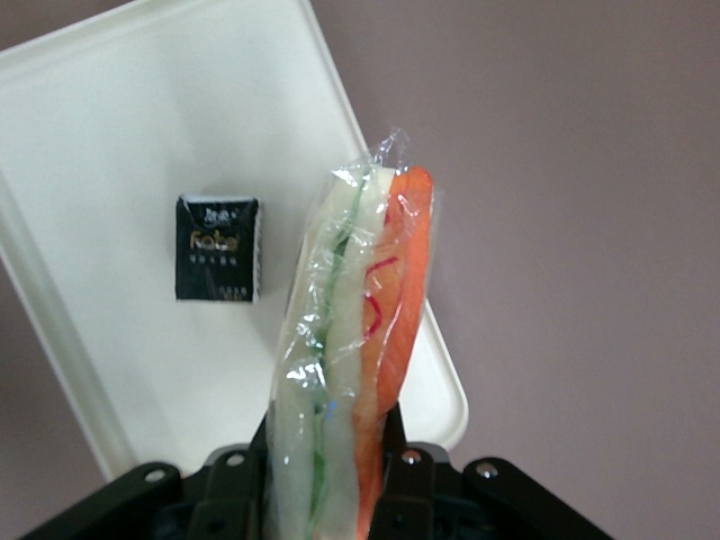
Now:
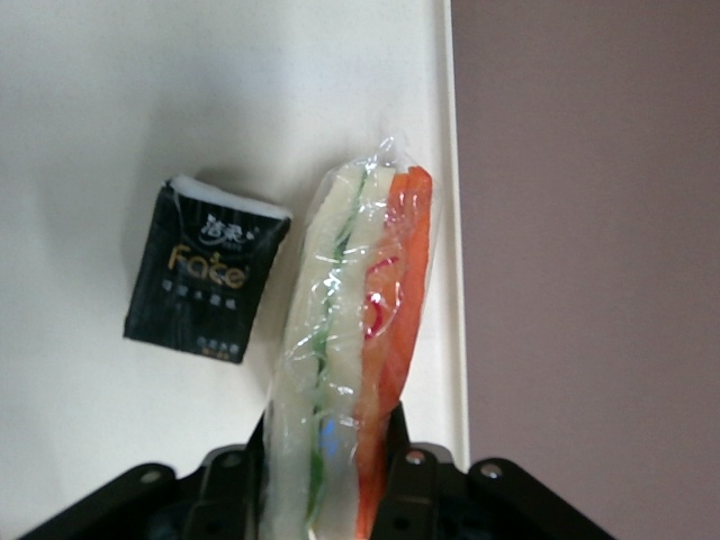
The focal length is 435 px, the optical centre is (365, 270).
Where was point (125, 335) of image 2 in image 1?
[177, 298]
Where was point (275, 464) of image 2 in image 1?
moved
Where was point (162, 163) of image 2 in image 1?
[179, 192]
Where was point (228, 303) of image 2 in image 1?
[231, 260]
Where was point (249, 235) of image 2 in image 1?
[233, 215]
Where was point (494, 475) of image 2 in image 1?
on the gripper
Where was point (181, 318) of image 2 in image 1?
[206, 278]
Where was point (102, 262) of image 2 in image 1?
[159, 263]
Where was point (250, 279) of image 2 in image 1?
[240, 242]
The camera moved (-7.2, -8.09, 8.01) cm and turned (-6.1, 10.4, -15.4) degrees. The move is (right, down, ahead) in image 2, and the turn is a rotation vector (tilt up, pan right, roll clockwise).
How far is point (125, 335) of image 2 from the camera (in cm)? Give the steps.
Match in image 1: (177, 298)
Lens distortion: small
Without the rotation = (177, 298) rotated by (6.1, -10.4, 15.4) degrees = (79, 185)
Disparity in y = 185 - 335 = -150 px
Pixels from centre = 185 - 270 = -85 px
Depth = (focal length * move down - pixels from centre * move ahead) / disparity = (435 * (-8.09) - (-85) * 8.01) / (-150) = (-3519.15 - (-680.85)) / (-150) = -2838.3 / (-150) = 18.9 cm
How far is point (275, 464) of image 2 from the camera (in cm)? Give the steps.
Match in image 1: it moved, so can't triangulate
Depth by eye ~ 12.5 cm
